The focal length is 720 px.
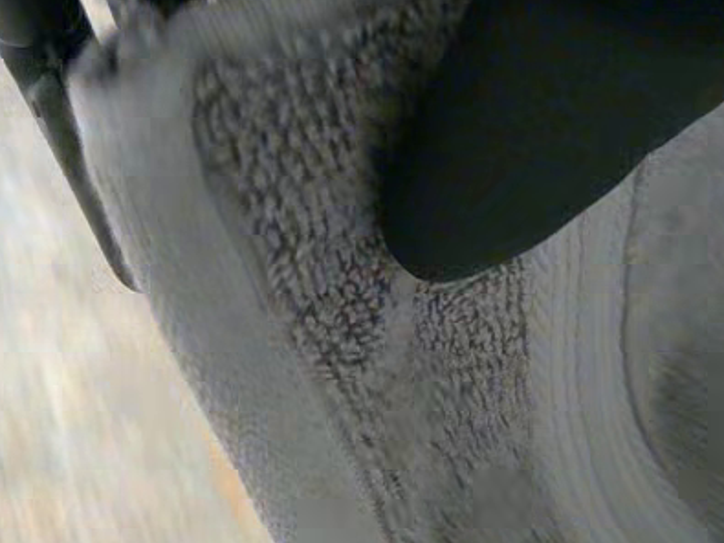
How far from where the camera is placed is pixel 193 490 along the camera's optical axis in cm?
55.3

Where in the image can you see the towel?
(374, 358)

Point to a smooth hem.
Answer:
[246, 373]

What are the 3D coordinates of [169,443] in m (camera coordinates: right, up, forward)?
(-0.154, -0.137, 0.574)

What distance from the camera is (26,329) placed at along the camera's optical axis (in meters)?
0.642

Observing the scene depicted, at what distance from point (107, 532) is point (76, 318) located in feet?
0.637

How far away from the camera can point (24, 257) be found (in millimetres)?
679

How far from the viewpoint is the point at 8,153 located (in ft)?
2.447

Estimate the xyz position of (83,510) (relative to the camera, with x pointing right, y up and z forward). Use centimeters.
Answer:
(-21.7, -18.6, 55.6)

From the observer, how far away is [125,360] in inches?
24.18

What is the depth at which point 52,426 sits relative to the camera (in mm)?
596

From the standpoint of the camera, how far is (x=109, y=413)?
593 millimetres

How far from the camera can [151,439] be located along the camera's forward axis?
57.7cm
